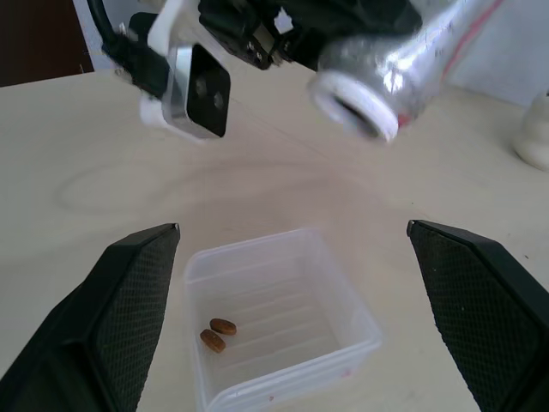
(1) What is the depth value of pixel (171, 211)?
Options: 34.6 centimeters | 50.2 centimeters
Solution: 34.6 centimeters
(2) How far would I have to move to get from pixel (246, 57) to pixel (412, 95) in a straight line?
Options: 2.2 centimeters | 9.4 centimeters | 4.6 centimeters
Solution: 9.4 centimeters
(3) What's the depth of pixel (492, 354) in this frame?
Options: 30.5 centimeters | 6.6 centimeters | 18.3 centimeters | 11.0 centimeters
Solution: 6.6 centimeters
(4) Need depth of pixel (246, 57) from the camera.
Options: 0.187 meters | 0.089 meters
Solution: 0.187 meters
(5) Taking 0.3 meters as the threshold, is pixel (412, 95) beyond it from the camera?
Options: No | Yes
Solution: No
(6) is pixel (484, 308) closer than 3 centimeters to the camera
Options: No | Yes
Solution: No
